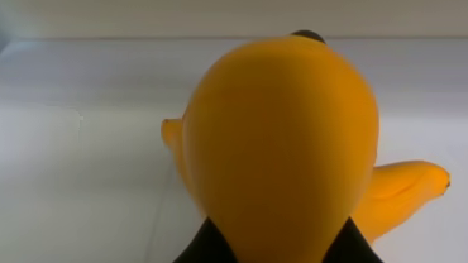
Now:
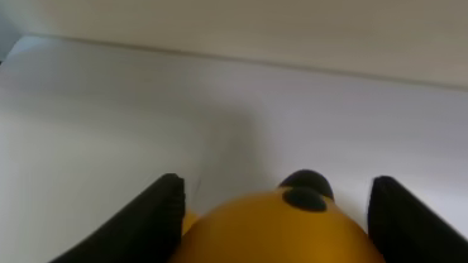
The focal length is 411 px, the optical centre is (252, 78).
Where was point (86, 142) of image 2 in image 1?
[76, 119]
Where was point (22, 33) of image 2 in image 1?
[9, 39]
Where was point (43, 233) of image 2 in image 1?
[41, 196]
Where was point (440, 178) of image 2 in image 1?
[392, 109]
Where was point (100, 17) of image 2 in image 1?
[83, 11]
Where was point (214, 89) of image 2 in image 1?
[190, 64]
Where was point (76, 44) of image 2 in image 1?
[61, 43]
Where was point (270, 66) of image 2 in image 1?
[238, 40]
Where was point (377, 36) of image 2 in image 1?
out of view
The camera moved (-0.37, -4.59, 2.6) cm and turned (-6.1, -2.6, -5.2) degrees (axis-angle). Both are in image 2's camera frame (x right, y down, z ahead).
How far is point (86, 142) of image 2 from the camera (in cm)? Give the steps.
Match in image 1: (76, 119)
Lens distortion: small
Without the rotation = (76, 119) rotated by (6.1, 2.6, 5.2) degrees = (97, 60)
Parallax in y = 60 - 142 = -82 px
Pixels from centre = 60 - 78 = -18 px
Depth = (focal length · move down - pixels from centre · move ahead) / parallax = (411 · (-4.59) - (-18) · 2.6) / (-82) = (-1886.49 - (-46.8)) / (-82) = -1839.69 / (-82) = 22.4 cm
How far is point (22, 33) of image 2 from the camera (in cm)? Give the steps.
Match in image 1: (9, 39)
Lens distortion: small
Without the rotation = (9, 39) rotated by (6.1, 2.6, 5.2) degrees = (36, -25)
Parallax in y = -25 - 33 = -58 px
Pixels from centre = -25 - 78 = -103 px
Depth = (focal length · move down - pixels from centre · move ahead) / parallax = (411 · (-4.59) - (-103) · 2.6) / (-58) = (-1886.49 - (-267.8)) / (-58) = -1618.69 / (-58) = 27.9 cm
